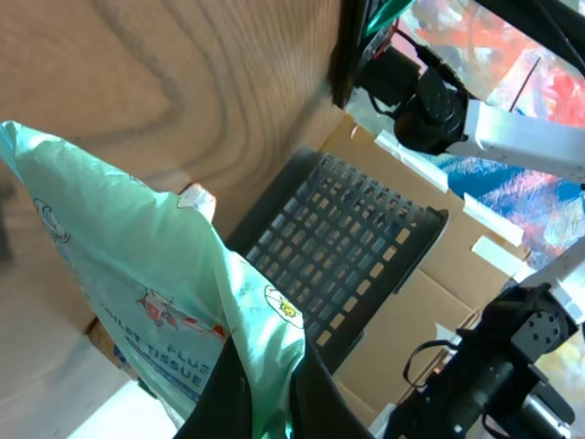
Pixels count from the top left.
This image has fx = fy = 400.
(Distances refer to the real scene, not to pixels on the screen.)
Q: Determine the distance from the point at (x=1, y=353) to the point at (x=522, y=159). Tell me briefly.
A: ~558 mm
Q: Give the depth of the point at (x=522, y=159) relative to the camera. Tell me briefly.
A: 506 mm or so.
Q: Let me know the depth of the point at (x=1, y=353). Tell me briefly.
A: 219 mm, roughly.
Q: How far into the scene is the point at (x=458, y=50), counting from the camera? Tell me briefly.
A: Close to 1076 mm.
